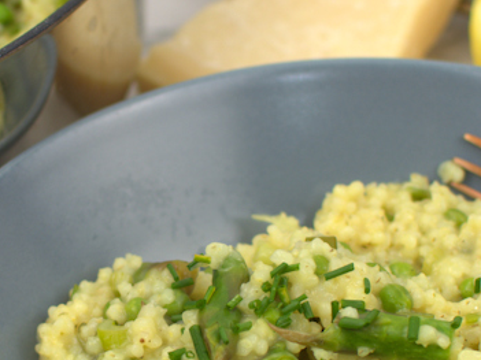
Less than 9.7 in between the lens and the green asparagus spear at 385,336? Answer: Nope.
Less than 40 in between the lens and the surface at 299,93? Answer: Yep.
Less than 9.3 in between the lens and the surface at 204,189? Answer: Nope.
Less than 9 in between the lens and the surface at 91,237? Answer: Nope.
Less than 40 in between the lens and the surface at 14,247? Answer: Yep.
